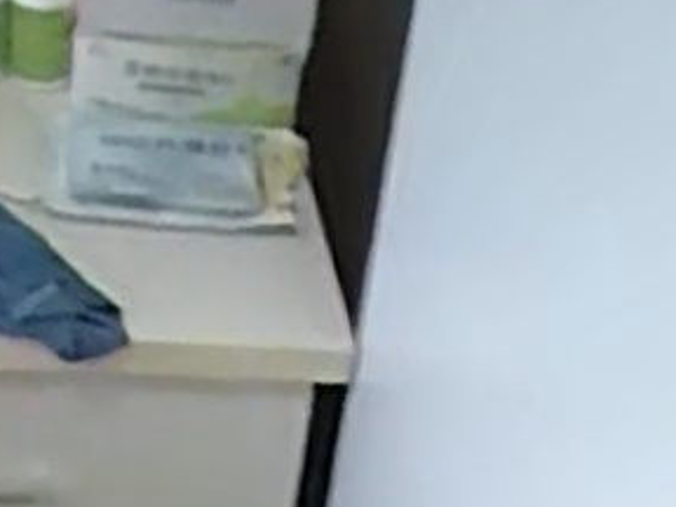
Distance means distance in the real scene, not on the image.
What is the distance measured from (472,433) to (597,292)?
0.13 metres

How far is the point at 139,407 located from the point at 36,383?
0.07 m

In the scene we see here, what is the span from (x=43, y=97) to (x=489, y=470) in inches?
17.82

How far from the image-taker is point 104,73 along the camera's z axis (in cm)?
127.3

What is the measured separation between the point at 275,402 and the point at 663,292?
0.872 ft

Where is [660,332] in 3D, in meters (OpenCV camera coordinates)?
(0.213, 0.052, 1.188)

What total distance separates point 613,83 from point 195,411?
337mm

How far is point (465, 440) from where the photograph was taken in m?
1.20

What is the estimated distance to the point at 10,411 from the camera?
1099mm

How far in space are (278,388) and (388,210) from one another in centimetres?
15.6

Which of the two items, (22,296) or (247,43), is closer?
(22,296)

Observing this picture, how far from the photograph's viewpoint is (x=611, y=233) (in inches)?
44.95

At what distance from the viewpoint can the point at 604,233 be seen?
1.14 m

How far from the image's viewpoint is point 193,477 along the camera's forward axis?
1168 millimetres

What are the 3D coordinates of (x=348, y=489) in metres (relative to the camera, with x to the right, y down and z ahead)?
(0.007, 0.162, 1.207)

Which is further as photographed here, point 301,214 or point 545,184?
point 301,214

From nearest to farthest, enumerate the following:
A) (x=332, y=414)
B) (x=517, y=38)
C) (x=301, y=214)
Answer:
(x=517, y=38) < (x=332, y=414) < (x=301, y=214)

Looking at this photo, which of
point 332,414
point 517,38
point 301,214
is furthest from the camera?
point 301,214

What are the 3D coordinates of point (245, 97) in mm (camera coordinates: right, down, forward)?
(-70, -118, 1305)

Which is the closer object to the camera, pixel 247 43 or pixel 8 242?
pixel 8 242

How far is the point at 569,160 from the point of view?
1106 millimetres

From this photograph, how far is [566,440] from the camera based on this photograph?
121.5 centimetres

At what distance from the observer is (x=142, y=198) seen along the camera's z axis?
3.988 feet
